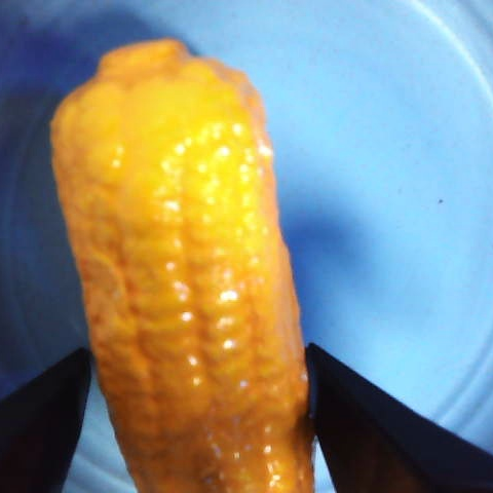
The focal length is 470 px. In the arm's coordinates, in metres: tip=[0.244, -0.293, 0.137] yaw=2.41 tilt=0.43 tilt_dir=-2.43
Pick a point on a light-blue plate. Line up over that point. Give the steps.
Light-blue plate: pixel (392, 97)
Going straight down, the gripper lands at: (202, 359)
Gap right in the picture ≈ 0.051 m
Gap up in the picture ≈ 0.070 m
Picture right, in the arm's axes = (cos(yaw), sin(yaw)) = (cos(2.41), sin(2.41)) = (-0.744, 0.668)
Picture up, in the arm's axes = (-sin(yaw), cos(yaw)) = (-0.668, -0.744)
Move = gap right · picture right + gap up · picture up = 0.051 · (-0.744, 0.668) + 0.070 · (-0.668, -0.744) = (-0.085, -0.018) m
New position = tip + move = (0.244, -0.293) + (-0.085, -0.018) = (0.159, -0.311) m
Distance to move = √((-0.085)² + (-0.018)²) = 0.087 m
Lined up already (within 0.02 m)? 0.087 ≥ 0.02, so no
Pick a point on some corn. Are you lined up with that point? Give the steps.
Corn: pixel (162, 158)
Going straight down, the gripper lands at: (202, 359)
Gap right in the picture ≈ -0.010 m
Gap up in the picture ≈ 0.042 m
Picture right, in the arm's axes = (cos(yaw), sin(yaw)) = (cos(2.41), sin(2.41)) = (-0.744, 0.668)
Picture up, in the arm's axes = (-sin(yaw), cos(yaw)) = (-0.668, -0.744)
Move = gap right · picture right + gap up · picture up = -0.010 · (-0.744, 0.668) + 0.042 · (-0.668, -0.744) = (-0.021, -0.038) m
New position = tip + move = (0.244, -0.293) + (-0.021, -0.038) = (0.223, -0.331) m
Distance to move = √((-0.021)² + (-0.038)²) = 0.043 m
Lined up (within 0.02 m)? 0.043 ≥ 0.02, so no
